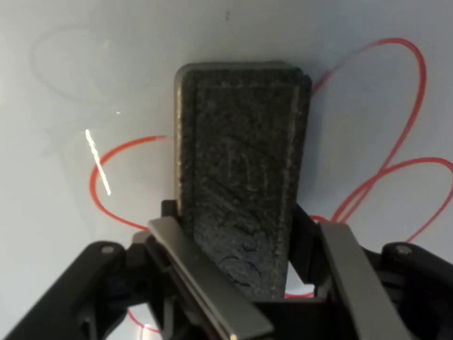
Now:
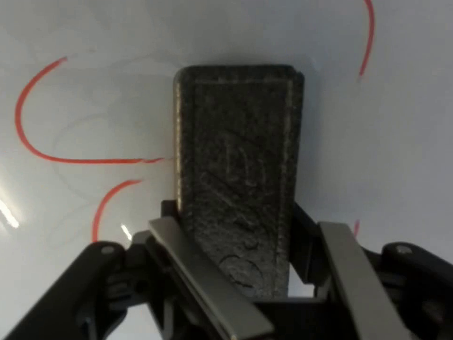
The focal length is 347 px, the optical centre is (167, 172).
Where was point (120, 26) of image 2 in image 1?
hidden
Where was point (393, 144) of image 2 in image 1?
hidden
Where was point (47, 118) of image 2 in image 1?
[123, 180]
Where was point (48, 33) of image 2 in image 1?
[154, 107]
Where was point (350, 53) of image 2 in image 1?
[411, 210]
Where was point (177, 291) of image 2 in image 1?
on the gripper
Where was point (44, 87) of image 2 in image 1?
[130, 153]
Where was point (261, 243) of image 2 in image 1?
moved
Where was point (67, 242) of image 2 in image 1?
hidden
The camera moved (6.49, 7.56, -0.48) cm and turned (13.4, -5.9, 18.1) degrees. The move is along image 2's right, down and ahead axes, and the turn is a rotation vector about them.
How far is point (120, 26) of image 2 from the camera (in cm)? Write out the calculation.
In image 1: hidden, so can't triangulate
Estimated depth ~ 16.8 cm
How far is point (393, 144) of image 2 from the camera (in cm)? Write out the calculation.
In image 1: hidden, so can't triangulate
Estimated depth ~ 18.0 cm
